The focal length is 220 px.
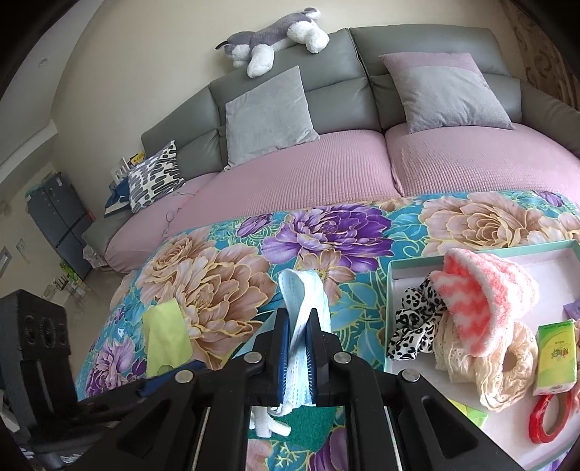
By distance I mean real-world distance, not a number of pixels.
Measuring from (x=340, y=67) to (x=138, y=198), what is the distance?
4.043 feet

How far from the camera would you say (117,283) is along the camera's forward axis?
6.464 ft

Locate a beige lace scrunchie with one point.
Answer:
(500, 366)

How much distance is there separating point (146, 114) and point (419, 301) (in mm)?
2004

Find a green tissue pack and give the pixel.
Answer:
(555, 359)

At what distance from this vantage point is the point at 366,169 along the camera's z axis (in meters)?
0.47

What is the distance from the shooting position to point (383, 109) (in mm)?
687

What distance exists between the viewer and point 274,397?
61 millimetres

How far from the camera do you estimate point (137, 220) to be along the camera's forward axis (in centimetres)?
97.4

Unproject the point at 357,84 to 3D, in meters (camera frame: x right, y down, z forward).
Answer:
(0.258, -0.702, 0.684)

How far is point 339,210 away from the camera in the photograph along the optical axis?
36.9 centimetres

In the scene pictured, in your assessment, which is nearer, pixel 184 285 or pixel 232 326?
pixel 232 326

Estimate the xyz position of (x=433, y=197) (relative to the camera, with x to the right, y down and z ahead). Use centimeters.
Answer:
(23.0, -9.7, 30.6)

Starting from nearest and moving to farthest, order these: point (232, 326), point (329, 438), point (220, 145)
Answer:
point (329, 438)
point (232, 326)
point (220, 145)

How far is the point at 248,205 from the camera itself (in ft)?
1.70

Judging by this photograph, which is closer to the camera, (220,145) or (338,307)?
(338,307)

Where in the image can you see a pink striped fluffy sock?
(486, 294)

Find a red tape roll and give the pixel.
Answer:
(551,420)

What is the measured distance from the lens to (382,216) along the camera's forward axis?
12.31 inches

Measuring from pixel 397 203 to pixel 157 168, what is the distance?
1249 millimetres

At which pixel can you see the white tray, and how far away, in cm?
[417, 270], 21.0 cm

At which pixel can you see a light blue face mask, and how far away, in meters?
[303, 308], 0.106 meters

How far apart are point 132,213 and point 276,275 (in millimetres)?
1365
